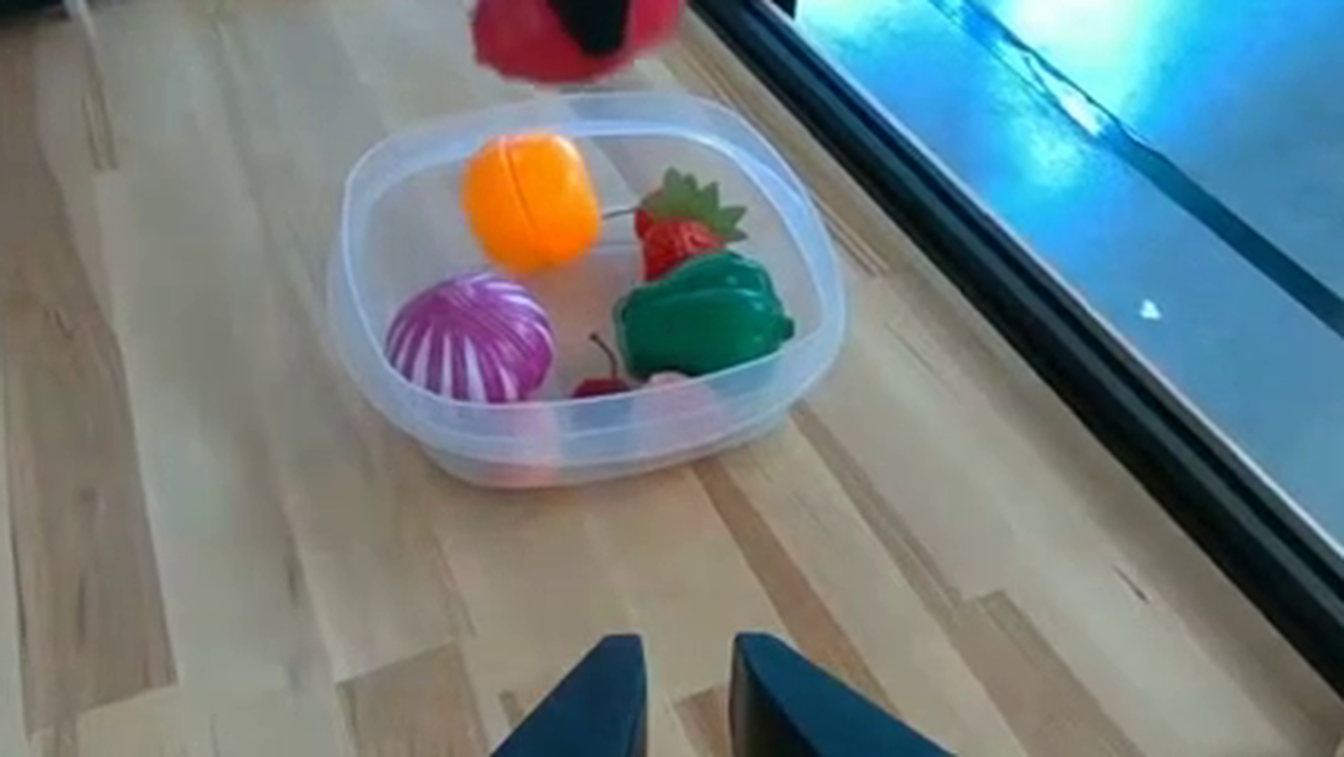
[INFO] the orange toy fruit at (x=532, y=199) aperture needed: 4.7 cm
